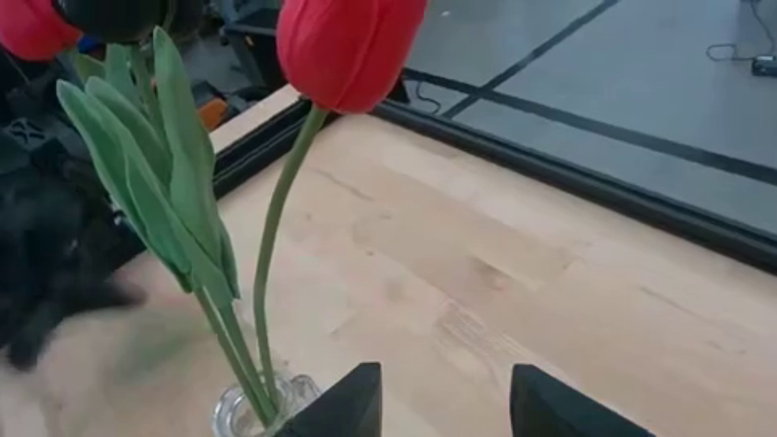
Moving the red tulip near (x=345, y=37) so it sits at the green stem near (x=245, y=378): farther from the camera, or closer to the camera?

Farther

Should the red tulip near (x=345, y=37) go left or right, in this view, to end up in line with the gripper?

Right

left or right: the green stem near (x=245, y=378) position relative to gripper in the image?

Left

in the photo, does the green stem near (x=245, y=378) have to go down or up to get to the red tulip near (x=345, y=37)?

Up

